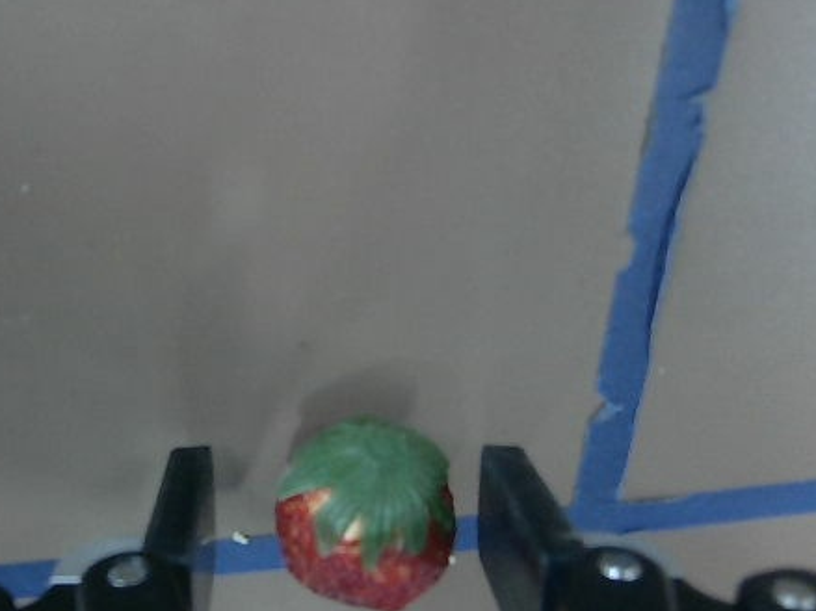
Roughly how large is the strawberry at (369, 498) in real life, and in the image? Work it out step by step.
True size: about 3.0 cm
Endpoints: (345, 603), (387, 423)
Apparent size = sqrt((387 - 345)^2 + (603 - 423)^2) = 185 px
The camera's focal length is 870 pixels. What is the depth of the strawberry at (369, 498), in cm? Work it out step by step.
Distance = focal length * true size / apparent size = 870 * 3.0 / 185 = 14.1 cm
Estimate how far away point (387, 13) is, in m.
0.124
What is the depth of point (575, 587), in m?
0.106
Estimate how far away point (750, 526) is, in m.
0.186
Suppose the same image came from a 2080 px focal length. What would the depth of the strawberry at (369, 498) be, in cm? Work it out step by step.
Distance = focal length * true size / apparent size = 2080 * 3.0 / 185 = 33.7 cm
